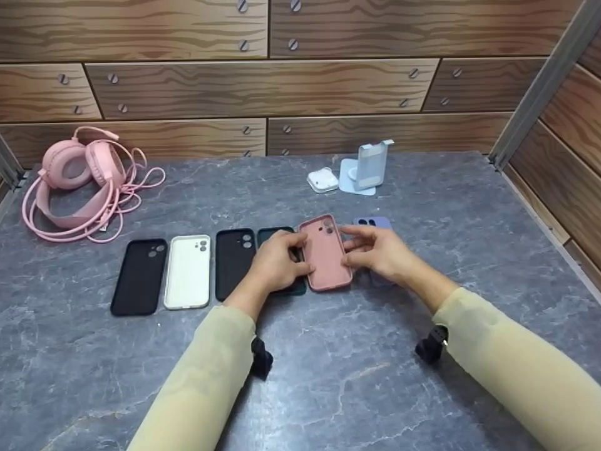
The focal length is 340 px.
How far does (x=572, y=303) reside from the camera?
641mm

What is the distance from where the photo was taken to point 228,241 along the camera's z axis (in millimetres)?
645

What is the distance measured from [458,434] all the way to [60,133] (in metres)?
0.902

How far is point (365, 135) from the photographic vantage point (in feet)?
2.733

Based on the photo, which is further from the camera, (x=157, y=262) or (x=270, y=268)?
(x=157, y=262)

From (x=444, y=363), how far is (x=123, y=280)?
532 millimetres

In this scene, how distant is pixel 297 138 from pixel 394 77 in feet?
0.792

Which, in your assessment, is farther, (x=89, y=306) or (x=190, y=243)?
(x=190, y=243)

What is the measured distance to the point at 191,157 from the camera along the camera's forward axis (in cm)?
80.7

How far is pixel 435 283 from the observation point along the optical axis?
0.500 m

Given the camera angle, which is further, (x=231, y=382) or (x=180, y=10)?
(x=180, y=10)

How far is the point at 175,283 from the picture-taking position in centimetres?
57.3

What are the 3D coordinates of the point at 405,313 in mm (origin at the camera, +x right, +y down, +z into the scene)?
(173, 146, 591)

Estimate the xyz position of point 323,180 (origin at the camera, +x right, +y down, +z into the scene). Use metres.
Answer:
(0.049, -0.101, 0.762)

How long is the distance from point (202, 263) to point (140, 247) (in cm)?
12.5

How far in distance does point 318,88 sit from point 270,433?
0.629 meters

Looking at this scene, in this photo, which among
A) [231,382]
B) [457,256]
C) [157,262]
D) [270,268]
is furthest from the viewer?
[457,256]

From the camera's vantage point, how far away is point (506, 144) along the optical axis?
89.3 cm

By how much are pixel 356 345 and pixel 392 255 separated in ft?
0.497

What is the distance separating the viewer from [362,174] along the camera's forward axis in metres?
0.745

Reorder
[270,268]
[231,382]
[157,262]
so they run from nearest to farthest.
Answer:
1. [231,382]
2. [270,268]
3. [157,262]

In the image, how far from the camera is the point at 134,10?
1.830 ft

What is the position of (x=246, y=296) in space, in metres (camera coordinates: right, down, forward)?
(-0.076, 0.099, 0.475)
